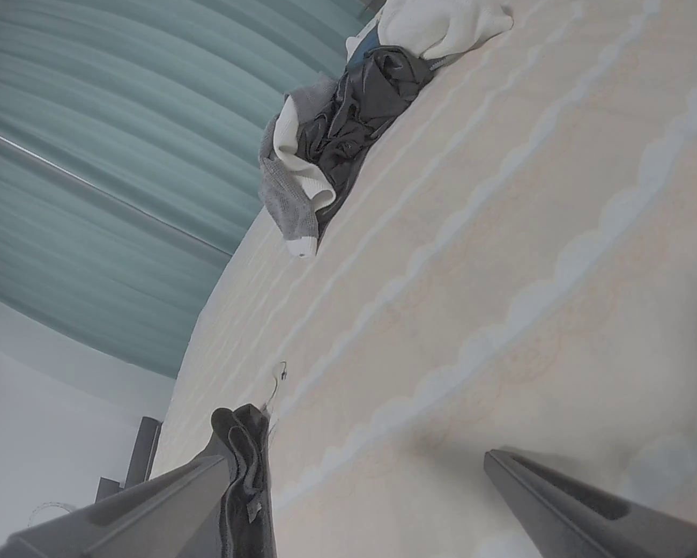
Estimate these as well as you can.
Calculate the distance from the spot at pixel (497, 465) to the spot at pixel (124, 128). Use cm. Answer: 195.9
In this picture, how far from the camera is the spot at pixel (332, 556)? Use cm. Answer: 10.4
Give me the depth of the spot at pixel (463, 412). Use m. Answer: 0.102
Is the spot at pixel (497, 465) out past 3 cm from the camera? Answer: yes
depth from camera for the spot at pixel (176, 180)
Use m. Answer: 1.461
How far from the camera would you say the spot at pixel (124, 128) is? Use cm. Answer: 121.4
